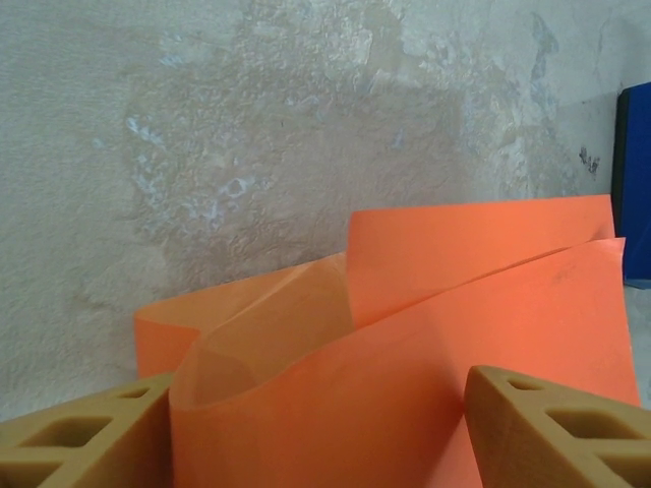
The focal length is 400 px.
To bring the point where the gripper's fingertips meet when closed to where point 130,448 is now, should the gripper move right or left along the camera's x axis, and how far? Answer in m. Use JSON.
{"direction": "left", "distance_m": 0.034}

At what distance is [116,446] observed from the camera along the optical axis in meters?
0.063

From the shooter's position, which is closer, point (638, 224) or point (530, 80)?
point (530, 80)

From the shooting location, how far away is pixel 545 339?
0.112 metres

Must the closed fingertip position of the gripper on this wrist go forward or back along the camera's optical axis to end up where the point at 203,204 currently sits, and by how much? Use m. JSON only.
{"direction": "forward", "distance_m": 0.034}

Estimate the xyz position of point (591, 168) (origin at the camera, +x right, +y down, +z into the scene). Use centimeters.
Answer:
(19.5, -5.3, 28.3)

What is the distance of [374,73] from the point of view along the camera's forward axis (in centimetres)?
16.9

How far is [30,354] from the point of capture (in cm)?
10.2

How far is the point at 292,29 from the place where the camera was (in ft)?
0.481

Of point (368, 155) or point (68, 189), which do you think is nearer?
point (68, 189)

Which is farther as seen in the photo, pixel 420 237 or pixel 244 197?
pixel 244 197

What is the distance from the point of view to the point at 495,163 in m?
0.217

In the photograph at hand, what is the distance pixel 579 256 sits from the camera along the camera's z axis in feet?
0.404

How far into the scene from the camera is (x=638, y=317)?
12.94 inches

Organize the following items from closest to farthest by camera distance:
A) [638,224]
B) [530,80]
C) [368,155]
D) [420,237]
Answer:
[420,237] < [368,155] < [530,80] < [638,224]

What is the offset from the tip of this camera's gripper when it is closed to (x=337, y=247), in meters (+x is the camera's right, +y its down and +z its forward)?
(0.005, -0.032, 0.063)

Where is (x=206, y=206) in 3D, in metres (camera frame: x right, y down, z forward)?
(-0.037, -0.011, 0.128)

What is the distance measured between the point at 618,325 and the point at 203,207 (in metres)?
0.145

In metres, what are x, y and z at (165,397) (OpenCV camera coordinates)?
(-0.032, 0.032, 0.080)

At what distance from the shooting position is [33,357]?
10.3 centimetres

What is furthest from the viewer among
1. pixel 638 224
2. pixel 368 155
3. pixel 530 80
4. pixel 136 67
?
pixel 638 224

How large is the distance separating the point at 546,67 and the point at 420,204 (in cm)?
15.0

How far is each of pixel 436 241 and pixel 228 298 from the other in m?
0.069

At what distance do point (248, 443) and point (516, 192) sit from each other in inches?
8.41

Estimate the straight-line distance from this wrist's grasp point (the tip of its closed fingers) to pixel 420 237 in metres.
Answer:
0.042

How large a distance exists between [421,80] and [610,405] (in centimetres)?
15.5

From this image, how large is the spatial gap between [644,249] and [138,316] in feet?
1.070
